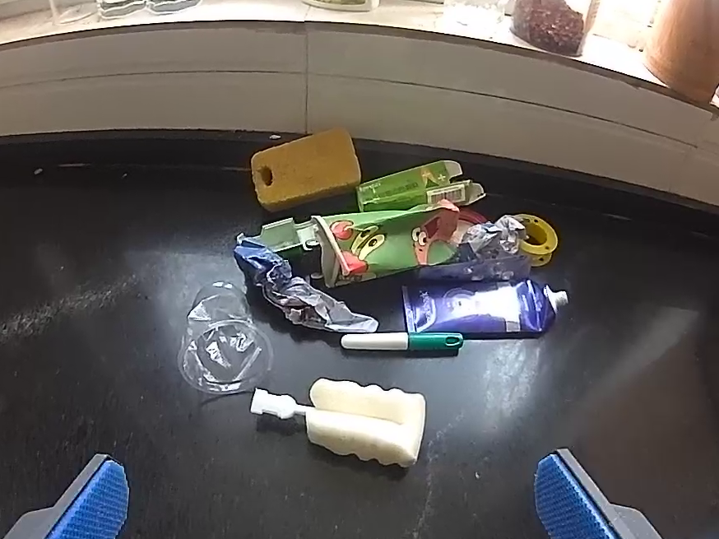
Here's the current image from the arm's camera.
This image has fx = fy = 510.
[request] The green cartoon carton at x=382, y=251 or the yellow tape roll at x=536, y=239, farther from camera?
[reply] the yellow tape roll
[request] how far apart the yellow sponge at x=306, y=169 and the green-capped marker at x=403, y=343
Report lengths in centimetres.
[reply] 19.8 cm
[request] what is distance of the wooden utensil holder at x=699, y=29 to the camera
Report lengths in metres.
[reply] 0.328 m
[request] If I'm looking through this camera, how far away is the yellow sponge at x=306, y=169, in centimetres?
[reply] 47.6 cm
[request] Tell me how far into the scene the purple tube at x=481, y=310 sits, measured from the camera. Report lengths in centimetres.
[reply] 42.1 cm
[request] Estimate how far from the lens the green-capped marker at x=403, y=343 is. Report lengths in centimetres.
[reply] 40.1 cm
